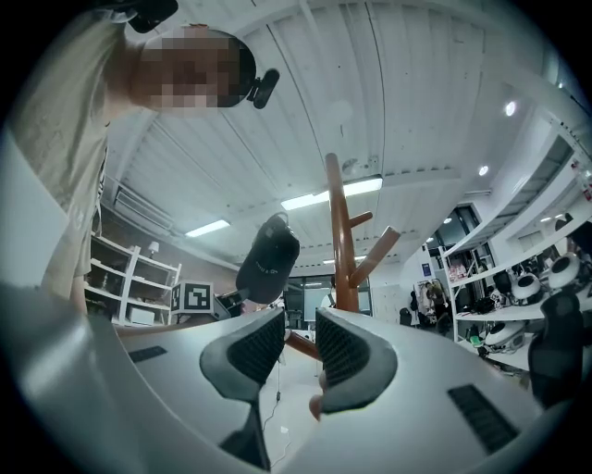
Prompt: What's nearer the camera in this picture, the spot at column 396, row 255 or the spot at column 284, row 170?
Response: The spot at column 284, row 170.

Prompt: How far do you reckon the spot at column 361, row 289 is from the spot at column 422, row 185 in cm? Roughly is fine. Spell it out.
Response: Four hundred thirteen centimetres.

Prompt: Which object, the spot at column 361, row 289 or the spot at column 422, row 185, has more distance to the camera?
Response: The spot at column 361, row 289.

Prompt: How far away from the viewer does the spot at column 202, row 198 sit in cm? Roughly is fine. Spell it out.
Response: Two hundred three centimetres.

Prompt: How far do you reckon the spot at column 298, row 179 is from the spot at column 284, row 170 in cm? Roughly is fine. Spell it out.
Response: Twenty-two centimetres.

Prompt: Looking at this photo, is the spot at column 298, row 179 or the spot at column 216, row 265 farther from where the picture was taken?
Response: The spot at column 216, row 265.

